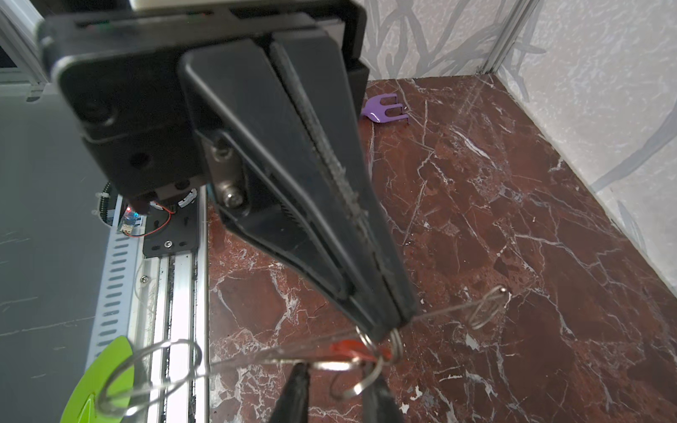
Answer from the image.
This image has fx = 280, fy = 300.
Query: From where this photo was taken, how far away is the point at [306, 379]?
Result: 8.1 cm
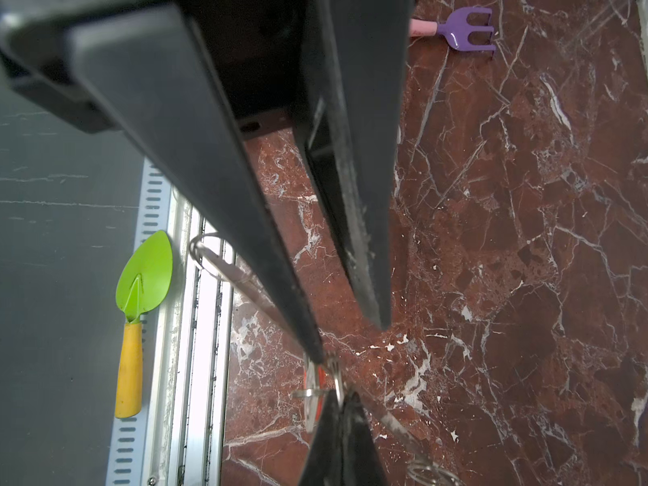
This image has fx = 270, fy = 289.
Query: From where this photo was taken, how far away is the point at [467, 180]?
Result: 42.1 cm
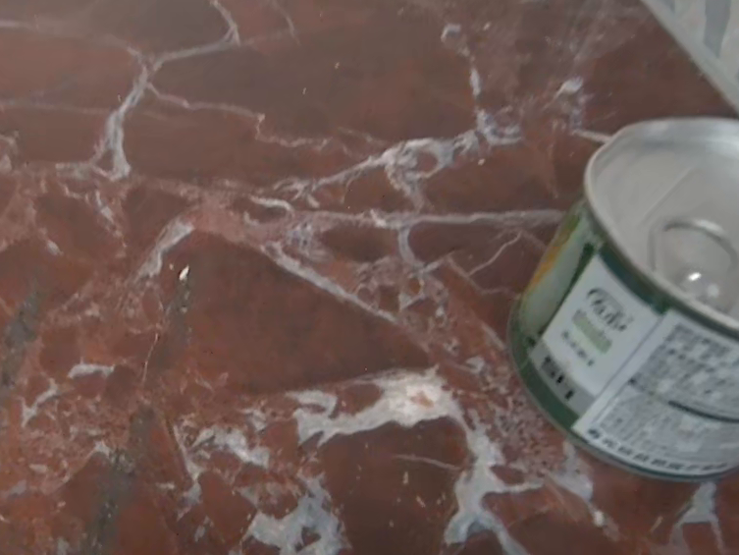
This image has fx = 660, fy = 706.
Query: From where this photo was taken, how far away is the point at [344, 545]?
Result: 18.6 cm
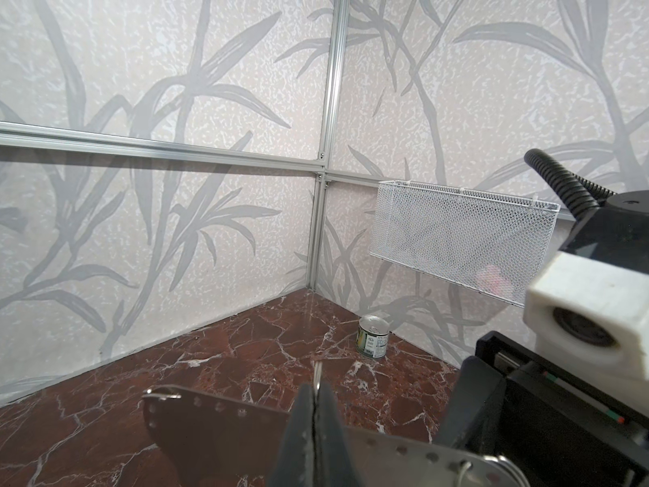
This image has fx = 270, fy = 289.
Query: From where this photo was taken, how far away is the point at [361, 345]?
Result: 64.5 cm
